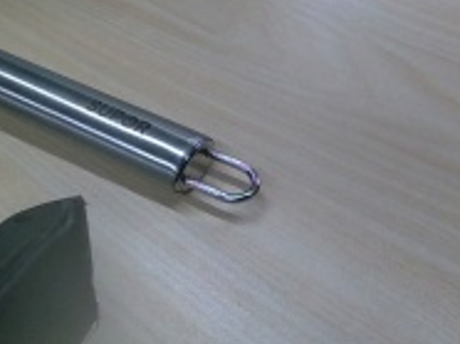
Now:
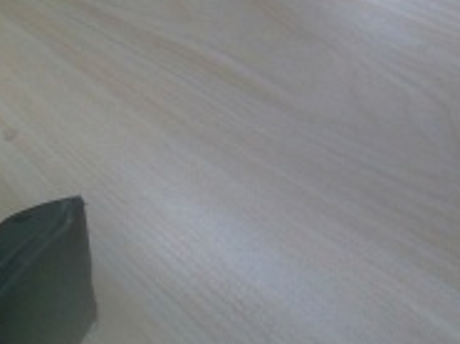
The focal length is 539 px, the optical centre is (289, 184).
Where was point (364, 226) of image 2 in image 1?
[270, 136]
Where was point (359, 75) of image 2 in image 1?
[270, 16]
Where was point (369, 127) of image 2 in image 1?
[278, 57]
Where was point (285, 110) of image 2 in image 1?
[203, 46]
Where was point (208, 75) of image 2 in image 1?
[133, 19]
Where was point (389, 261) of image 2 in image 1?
[291, 162]
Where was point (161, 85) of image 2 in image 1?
[89, 29]
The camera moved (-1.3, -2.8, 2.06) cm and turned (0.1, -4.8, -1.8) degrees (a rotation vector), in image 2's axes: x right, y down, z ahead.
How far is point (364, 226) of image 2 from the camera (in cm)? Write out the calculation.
Match in image 1: (270, 136)
Lens distortion: small
Without the rotation = (270, 136) rotated by (-0.1, 4.8, 1.8) degrees = (317, 137)
Shift in y = 137 - 226 = -89 px
Pixels from centre = 137 - 184 = -47 px
Depth = (focal length · move down - pixels from centre · move ahead) / shift = (539 · (-2.8) - (-47) · 2.06) / (-89) = (-1509.2 - (-96.82)) / (-89) = -1412.38 / (-89) = 15.9 cm
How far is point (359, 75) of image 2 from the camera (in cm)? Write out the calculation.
Match in image 1: (270, 16)
Lens distortion: small
Without the rotation = (270, 16) rotated by (-0.1, 4.8, 1.8) degrees = (320, 17)
Shift in y = 17 - 75 = -58 px
Pixels from centre = 17 - 184 = -167 px
Depth = (focal length · move down - pixels from centre · move ahead) / shift = (539 · (-2.8) - (-167) · 2.06) / (-58) = (-1509.2 - (-344.02)) / (-58) = -1165.18 / (-58) = 20.1 cm
